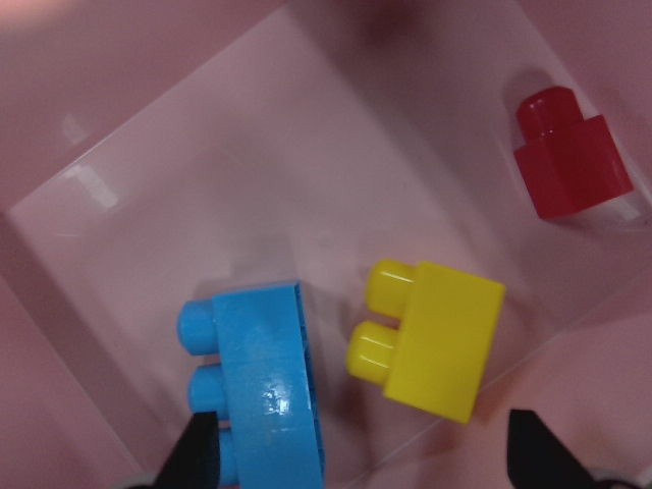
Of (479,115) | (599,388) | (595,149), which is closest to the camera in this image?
(599,388)

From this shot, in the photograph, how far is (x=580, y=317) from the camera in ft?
0.811

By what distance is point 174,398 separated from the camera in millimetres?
252

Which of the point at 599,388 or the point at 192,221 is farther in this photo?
the point at 192,221

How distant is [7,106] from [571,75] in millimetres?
267

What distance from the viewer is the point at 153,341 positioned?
0.825 ft

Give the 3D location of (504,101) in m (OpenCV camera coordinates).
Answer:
(0.092, -0.075, 0.248)

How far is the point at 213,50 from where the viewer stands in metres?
0.246

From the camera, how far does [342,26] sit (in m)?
0.250

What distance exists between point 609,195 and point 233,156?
0.610 feet

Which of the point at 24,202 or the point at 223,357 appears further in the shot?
the point at 24,202

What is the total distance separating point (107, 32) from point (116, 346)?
155 millimetres

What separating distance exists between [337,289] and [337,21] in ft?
0.467

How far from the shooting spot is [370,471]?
0.817ft

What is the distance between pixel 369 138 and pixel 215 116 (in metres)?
0.082

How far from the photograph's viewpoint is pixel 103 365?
0.823 feet

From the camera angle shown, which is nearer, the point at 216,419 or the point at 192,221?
the point at 216,419

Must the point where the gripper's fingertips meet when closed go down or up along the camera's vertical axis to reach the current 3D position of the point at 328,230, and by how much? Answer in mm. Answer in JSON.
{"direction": "up", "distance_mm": 65}

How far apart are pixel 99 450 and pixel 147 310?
7.0 centimetres

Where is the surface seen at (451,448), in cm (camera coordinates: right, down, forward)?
(5.8, 9.8, 22.5)

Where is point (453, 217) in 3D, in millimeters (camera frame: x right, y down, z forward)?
(65, -14, 250)

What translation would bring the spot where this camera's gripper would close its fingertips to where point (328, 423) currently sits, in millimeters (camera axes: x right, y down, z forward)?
(-13, 37, 90)

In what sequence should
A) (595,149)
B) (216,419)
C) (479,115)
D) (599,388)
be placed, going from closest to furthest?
(216,419), (599,388), (595,149), (479,115)

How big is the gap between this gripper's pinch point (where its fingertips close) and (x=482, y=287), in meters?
0.083

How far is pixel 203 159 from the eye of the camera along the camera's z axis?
9.86 inches

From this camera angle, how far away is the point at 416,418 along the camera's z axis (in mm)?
249

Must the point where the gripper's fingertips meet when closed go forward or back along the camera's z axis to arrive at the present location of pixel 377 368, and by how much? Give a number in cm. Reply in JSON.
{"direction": "forward", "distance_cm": 5.3}
